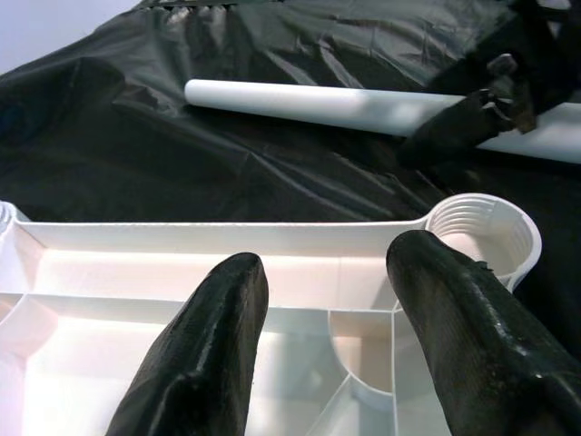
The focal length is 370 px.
Pixel <475, 96> — depth? Reply in plain English. Answer: Estimated at 22.2 cm.
What's the camera's distance to pixel <434, 253>? Reply in plain English. Answer: It's about 8.3 cm away.
Tell me how far it is between pixel <345, 111> and pixel <377, 79>. Reply in plain English. Answer: Around 6.3 cm.
